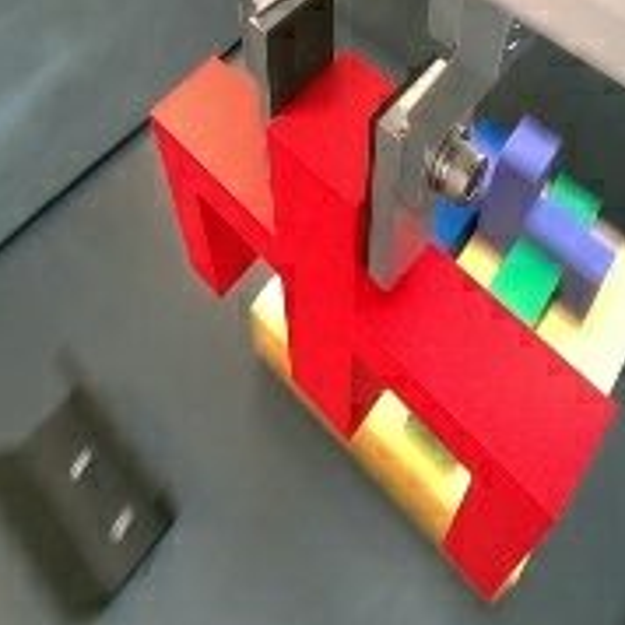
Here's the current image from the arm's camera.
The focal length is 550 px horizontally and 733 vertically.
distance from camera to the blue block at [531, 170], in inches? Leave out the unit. 14.6
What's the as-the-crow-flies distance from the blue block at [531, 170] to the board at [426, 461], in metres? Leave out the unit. 0.165
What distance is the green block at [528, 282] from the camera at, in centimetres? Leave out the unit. 39.1
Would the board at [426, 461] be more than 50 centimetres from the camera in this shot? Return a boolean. false
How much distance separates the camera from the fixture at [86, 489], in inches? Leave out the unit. 15.9
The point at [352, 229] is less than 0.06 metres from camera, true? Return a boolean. false
